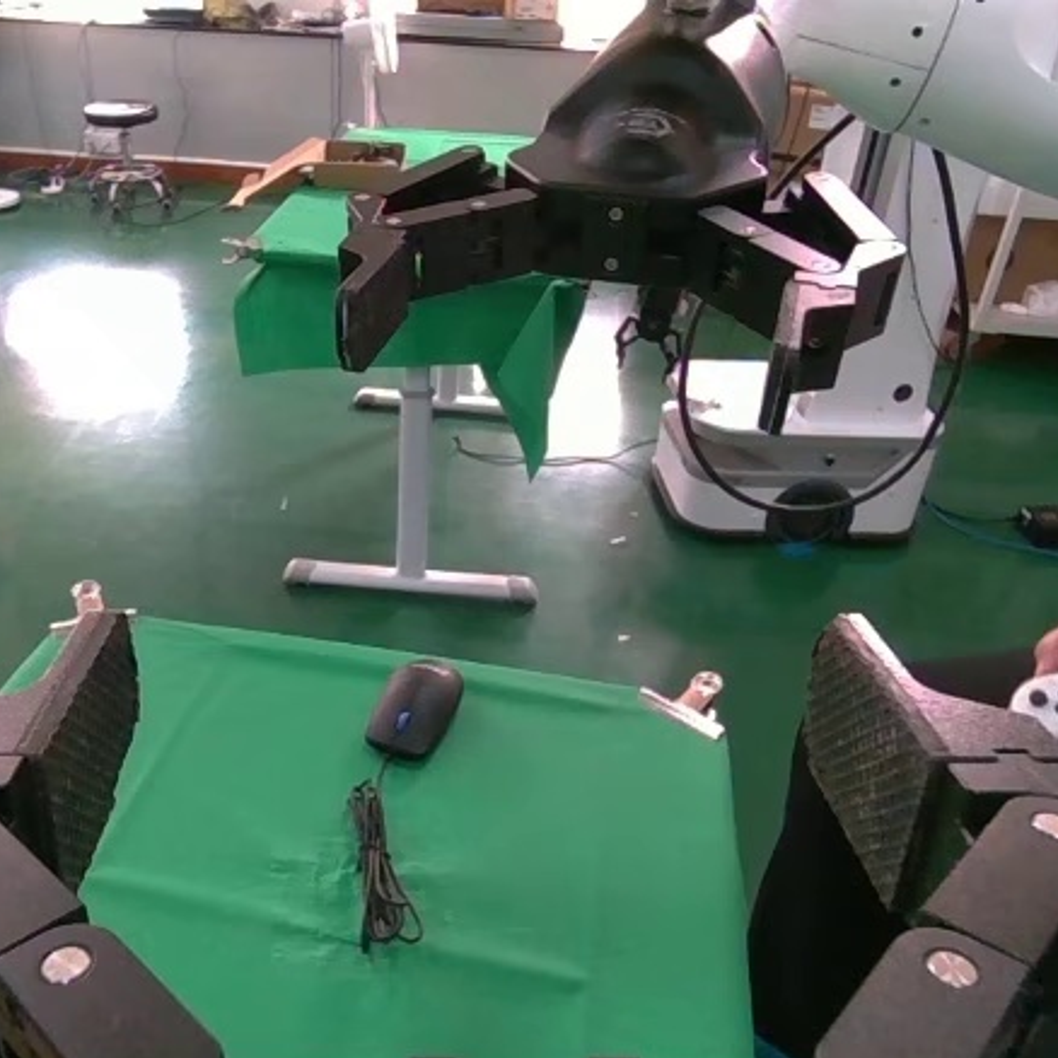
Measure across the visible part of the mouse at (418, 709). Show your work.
Actual span: about 6.5 cm
Edges: (381, 691), (451, 726)
Span in the image = sqrt((451 - 381)^2 + (726 - 691)^2) = 78 px
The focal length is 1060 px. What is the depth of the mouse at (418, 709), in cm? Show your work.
Depth = focal length * actual span / span in the image = 1060 * 6.5 / 78 = 88.3 cm
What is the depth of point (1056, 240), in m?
3.289
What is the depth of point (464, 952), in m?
0.677
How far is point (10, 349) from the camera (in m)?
3.286
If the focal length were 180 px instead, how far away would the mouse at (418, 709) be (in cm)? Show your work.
Depth = focal length * actual span / span in the image = 180 * 6.5 / 78 = 15.0 cm
